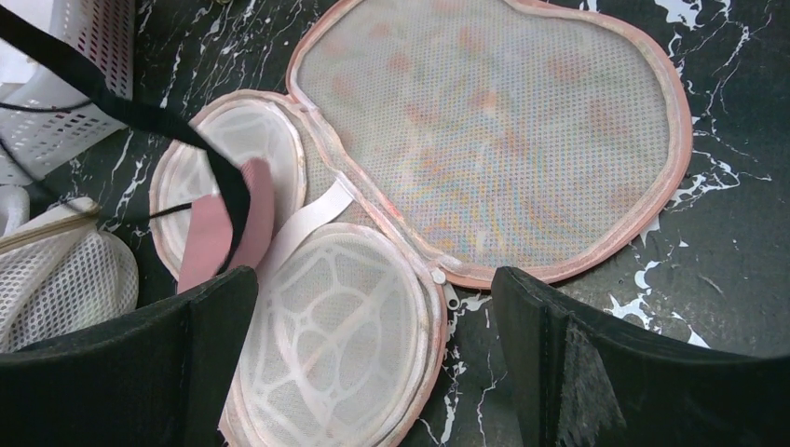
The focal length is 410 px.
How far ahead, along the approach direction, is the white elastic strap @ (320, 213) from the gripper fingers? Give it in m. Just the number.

0.112

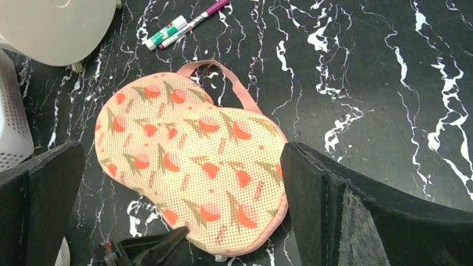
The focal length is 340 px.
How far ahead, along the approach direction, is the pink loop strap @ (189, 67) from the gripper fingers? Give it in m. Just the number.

0.318

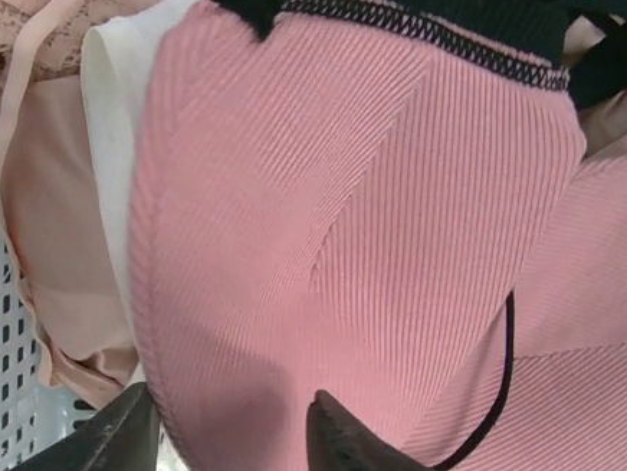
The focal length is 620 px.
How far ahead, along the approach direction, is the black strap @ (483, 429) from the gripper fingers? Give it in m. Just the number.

0.024

